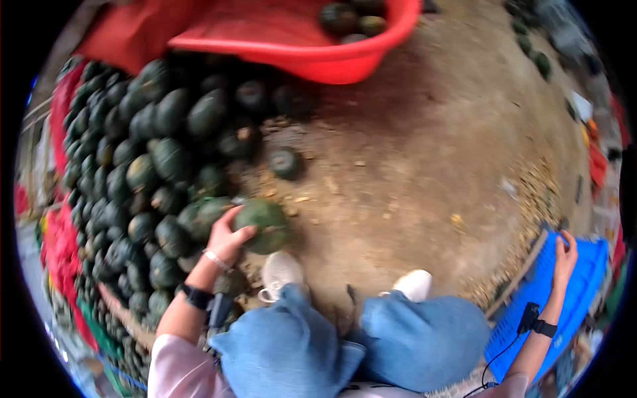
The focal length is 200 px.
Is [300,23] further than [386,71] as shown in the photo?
No

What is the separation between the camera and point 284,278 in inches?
18.53

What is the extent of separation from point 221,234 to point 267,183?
19.3cm

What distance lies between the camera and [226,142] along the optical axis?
0.40 meters

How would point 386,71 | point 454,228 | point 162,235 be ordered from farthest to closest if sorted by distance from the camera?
point 454,228 > point 386,71 > point 162,235

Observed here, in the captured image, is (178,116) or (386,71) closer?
(178,116)

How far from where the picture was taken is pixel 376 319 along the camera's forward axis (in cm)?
21.0

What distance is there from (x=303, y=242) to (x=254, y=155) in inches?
9.90

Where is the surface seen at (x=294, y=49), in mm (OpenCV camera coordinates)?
(-46, -213, 241)

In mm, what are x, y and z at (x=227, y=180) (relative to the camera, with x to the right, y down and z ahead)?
(-248, -37, 468)

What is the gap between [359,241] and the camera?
0.50 m

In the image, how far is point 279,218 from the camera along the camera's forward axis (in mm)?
364

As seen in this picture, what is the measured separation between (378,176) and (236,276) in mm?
449

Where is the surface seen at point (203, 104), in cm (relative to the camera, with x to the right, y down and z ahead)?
(-24.7, -18.0, 32.5)

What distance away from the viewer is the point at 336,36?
38.0 centimetres

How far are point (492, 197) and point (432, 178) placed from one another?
24.6 centimetres

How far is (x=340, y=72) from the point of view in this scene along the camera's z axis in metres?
0.37

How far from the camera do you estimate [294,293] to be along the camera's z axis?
431 mm

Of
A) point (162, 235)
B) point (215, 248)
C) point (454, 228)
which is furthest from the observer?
point (454, 228)

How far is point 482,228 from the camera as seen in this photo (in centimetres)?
49.3

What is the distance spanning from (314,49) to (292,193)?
1.090 ft

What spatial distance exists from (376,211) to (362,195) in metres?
0.05
